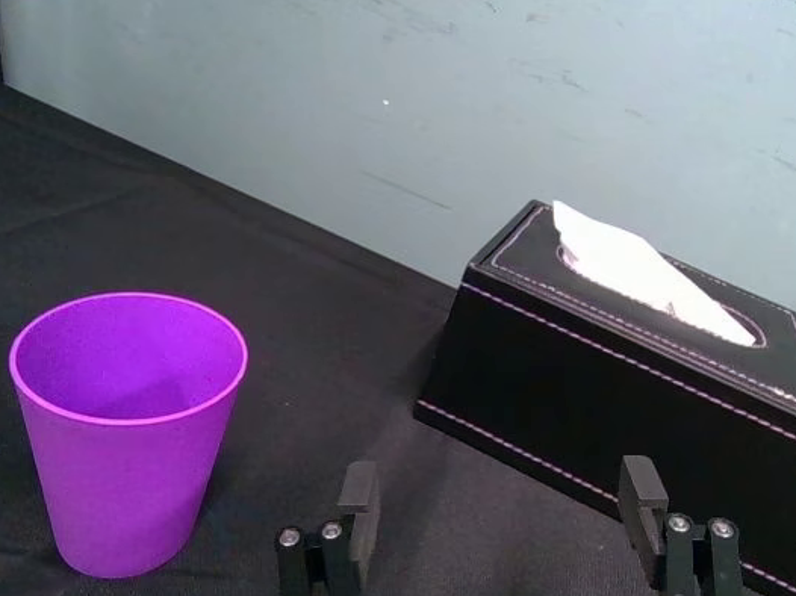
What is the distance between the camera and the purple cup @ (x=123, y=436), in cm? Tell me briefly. The purple cup @ (x=123, y=436) sits 15.6 centimeters from the camera.
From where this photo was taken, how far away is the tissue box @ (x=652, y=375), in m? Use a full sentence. The camera is separated from the tissue box @ (x=652, y=375) by 0.259 meters.
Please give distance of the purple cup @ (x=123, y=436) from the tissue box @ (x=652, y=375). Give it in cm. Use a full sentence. The vector from the purple cup @ (x=123, y=436) to the tissue box @ (x=652, y=375) has a length of 20.1 centimeters.
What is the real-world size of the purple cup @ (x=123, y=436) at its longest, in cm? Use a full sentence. The maximum extent of the purple cup @ (x=123, y=436) is roughly 9.4 centimeters.
